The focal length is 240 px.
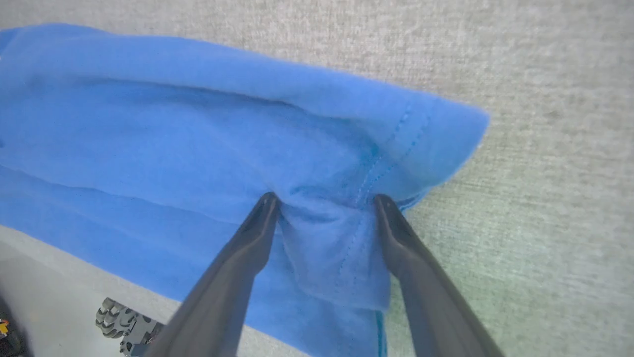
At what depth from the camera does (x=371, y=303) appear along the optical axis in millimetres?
98

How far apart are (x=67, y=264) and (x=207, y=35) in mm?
238

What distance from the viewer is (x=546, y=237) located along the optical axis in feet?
0.236

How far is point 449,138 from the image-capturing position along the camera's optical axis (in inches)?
2.96

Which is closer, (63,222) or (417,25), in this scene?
(417,25)

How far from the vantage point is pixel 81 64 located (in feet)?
0.371

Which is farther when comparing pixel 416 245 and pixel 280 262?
pixel 280 262

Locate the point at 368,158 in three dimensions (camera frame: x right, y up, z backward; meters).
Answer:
(0.019, 0.007, -0.090)

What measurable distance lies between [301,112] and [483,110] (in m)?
0.060

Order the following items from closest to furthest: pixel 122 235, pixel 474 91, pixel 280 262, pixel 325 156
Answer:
pixel 474 91 < pixel 325 156 < pixel 280 262 < pixel 122 235

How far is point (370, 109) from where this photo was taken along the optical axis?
0.080m

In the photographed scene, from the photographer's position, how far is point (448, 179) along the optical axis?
79mm

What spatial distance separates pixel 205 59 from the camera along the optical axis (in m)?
0.094

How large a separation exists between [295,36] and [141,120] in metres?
0.089

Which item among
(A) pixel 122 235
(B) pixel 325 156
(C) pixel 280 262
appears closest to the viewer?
(B) pixel 325 156

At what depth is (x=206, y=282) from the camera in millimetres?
65

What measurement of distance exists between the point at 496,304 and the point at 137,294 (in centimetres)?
22.6

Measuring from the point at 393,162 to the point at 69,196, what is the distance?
20.9 cm

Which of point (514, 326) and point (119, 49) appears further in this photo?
point (119, 49)

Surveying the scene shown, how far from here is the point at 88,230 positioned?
0.166 m

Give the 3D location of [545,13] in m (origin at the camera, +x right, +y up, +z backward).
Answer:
(0.062, 0.045, -0.063)

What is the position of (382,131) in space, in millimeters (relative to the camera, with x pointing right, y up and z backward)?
(22, 16, -82)

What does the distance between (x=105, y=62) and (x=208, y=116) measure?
0.191 feet
